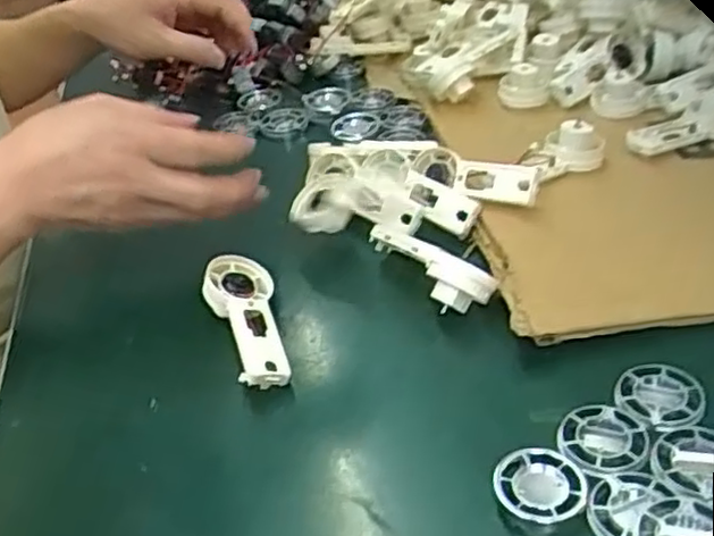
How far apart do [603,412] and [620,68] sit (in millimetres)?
315

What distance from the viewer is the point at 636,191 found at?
49.3 centimetres

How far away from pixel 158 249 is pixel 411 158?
18.1cm

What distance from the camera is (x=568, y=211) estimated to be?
1.575ft

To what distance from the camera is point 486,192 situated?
0.50 m

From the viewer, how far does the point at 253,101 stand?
67.9 centimetres

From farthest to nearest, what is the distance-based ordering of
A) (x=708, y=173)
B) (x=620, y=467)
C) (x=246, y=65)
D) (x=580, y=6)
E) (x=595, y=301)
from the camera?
(x=246, y=65), (x=580, y=6), (x=708, y=173), (x=595, y=301), (x=620, y=467)

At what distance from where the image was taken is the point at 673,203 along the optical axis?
483 millimetres

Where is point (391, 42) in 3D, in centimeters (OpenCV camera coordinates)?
(3.0, -19.9, 71.1)

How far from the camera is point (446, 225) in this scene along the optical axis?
1.655ft

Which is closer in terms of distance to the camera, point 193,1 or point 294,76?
point 193,1

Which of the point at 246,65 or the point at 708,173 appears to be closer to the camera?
the point at 708,173

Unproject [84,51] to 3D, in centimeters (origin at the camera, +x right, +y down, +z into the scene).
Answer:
(-23.3, -18.5, 68.0)

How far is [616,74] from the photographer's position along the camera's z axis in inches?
22.87

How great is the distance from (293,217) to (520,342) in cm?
16.0

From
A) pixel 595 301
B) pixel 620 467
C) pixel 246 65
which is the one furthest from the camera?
pixel 246 65

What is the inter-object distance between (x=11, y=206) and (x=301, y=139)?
0.838ft

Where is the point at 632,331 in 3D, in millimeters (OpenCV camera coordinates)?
(142, 32, 418)

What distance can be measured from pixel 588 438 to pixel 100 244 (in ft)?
1.11

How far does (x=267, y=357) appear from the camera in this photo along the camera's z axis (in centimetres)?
42.0

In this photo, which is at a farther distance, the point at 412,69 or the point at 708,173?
the point at 412,69

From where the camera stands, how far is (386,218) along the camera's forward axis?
0.50 metres

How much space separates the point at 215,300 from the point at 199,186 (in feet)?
0.22
